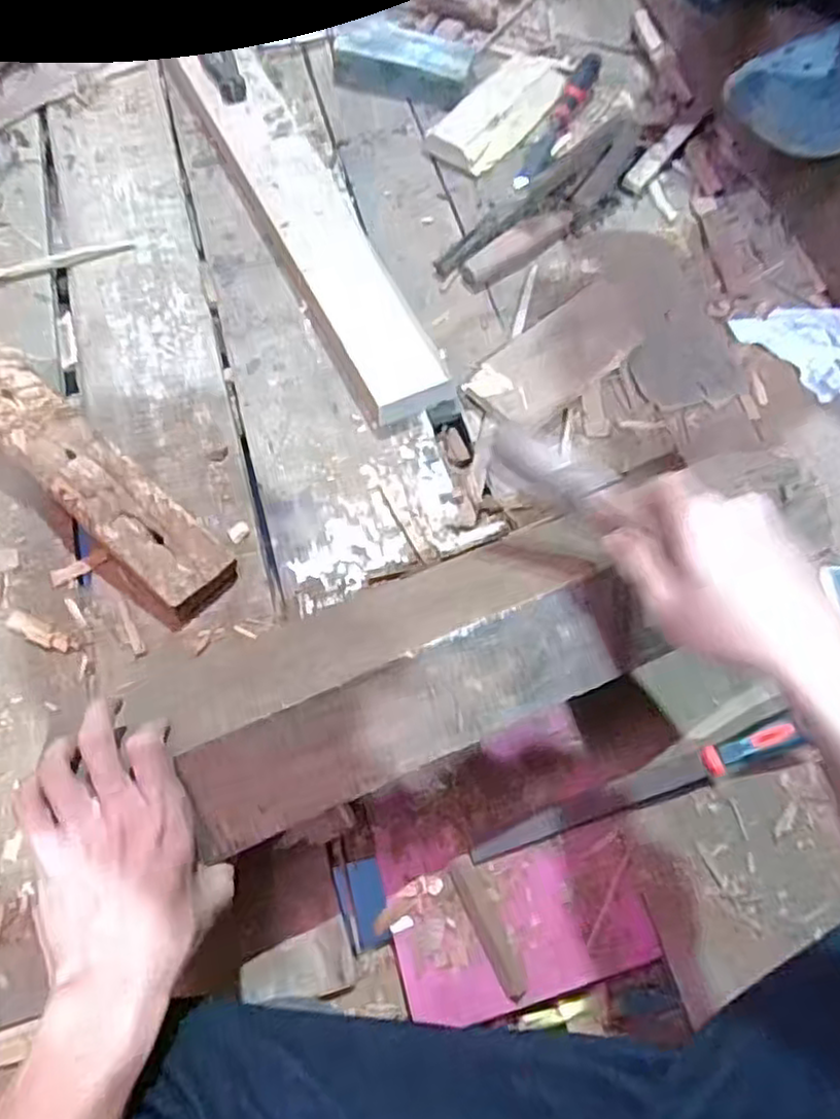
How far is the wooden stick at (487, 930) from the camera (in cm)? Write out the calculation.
Edge pixels: (459, 856), (519, 1001)
Physical size ~ 11.3 cm
Size in pixels = sqrt((519 - 459)**2 + (1001 - 856)**2) = 157 px
Focal length ~ 720 px
Depth = focal length * physical size / size in pixels = 720 * 11.3 / 157 = 51.8 cm
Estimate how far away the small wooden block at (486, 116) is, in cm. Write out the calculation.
Edge pixels: (442, 162), (551, 59)
Physical size ~ 18.2 cm
Size in pixels = sqrt((551 - 442)**2 + (162 - 59)**2) = 150 px
Depth = focal length * physical size / size in pixels = 720 * 18.2 / 150 = 87.4 cm
